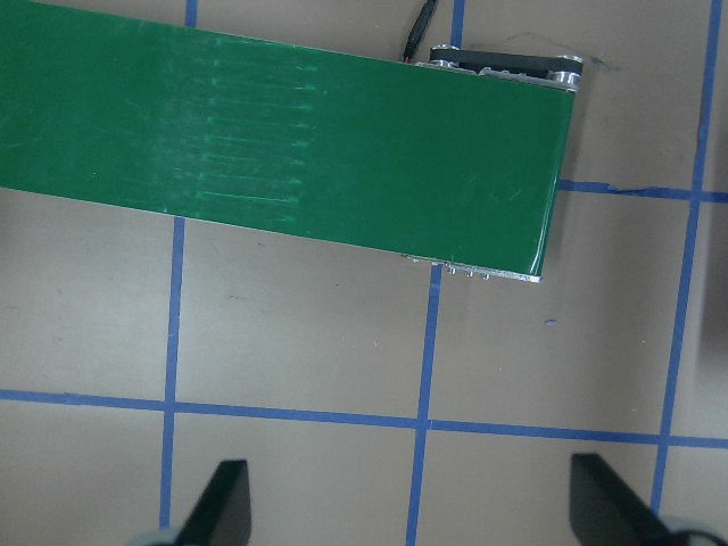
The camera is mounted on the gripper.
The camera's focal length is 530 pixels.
- deeper object, pixel x=387, y=91 vs pixel x=308, y=367: Pixel x=308, y=367
- camera depth of pixel x=74, y=226: 0.492 metres
- pixel x=308, y=367 to pixel x=666, y=435 dist: 0.357 metres
- less depth (pixel x=357, y=251 vs pixel x=507, y=174): Pixel x=507, y=174
- pixel x=282, y=469 range from camera: 0.514 metres
- depth at pixel x=666, y=435: 0.515 metres
